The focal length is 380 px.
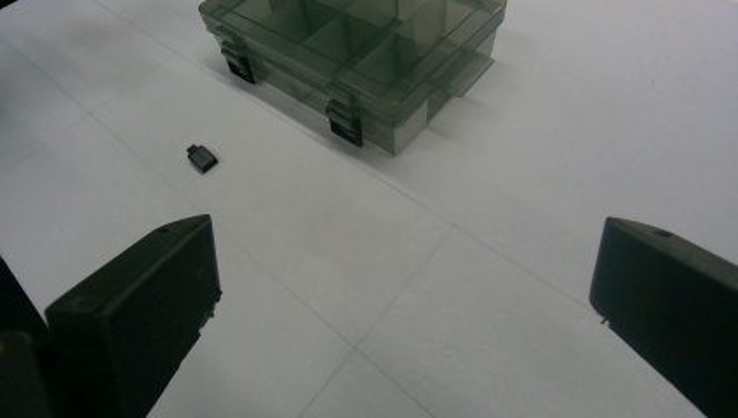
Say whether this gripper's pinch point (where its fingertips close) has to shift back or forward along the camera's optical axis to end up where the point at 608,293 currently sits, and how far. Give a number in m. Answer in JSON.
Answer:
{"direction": "back", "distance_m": 0.027}

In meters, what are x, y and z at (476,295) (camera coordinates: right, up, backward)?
(0.060, -0.048, -0.209)

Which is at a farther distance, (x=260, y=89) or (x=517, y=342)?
(x=260, y=89)

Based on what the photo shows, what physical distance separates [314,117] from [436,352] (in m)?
0.188

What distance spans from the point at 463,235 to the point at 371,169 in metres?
0.077

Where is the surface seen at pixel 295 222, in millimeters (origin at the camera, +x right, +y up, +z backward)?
(-47, -9, -245)

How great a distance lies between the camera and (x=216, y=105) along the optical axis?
309mm

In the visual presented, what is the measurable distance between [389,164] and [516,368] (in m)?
0.144

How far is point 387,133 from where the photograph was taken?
0.242 meters

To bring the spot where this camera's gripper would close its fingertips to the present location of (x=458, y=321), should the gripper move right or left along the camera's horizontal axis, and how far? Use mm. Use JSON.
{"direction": "right", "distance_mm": 40}

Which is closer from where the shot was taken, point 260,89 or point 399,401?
point 399,401

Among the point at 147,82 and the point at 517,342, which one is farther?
the point at 147,82

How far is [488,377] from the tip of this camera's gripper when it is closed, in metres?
0.120

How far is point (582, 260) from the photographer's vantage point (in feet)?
0.697

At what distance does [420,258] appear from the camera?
224mm

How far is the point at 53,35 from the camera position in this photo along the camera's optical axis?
1.265ft

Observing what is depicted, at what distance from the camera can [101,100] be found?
0.328 m

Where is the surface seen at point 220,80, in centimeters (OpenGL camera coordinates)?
(-12.7, 10.9, -32.4)

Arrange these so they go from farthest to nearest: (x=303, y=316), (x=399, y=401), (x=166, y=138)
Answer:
1. (x=166, y=138)
2. (x=303, y=316)
3. (x=399, y=401)

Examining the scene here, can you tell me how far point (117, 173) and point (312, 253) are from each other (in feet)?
0.563

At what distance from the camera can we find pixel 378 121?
9.29 inches

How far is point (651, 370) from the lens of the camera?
182mm

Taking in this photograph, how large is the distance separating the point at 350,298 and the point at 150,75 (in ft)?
0.917

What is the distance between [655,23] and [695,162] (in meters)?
0.140

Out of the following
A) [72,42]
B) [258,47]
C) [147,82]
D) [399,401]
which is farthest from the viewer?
[72,42]

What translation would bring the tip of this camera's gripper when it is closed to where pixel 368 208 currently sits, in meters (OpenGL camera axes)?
(-0.009, 0.007, -0.133)

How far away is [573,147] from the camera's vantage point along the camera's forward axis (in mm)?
252
